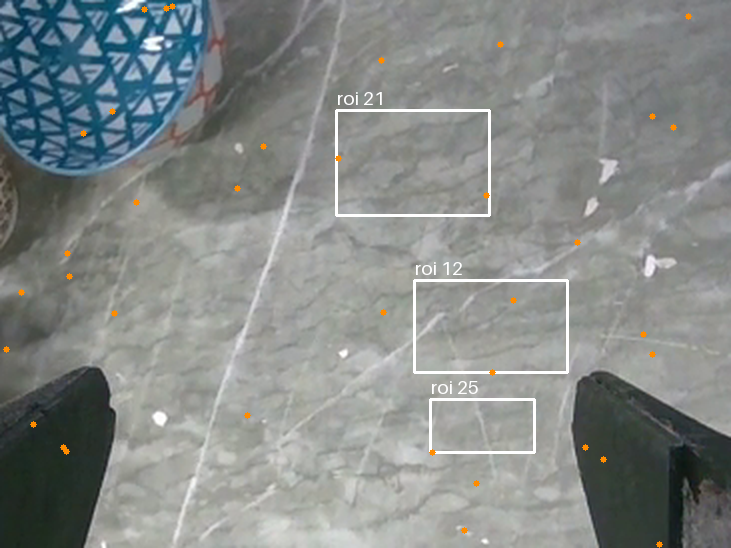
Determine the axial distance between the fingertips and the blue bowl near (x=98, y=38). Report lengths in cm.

About 24.8cm.

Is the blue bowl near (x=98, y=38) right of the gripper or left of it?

Pretty sure it's left.

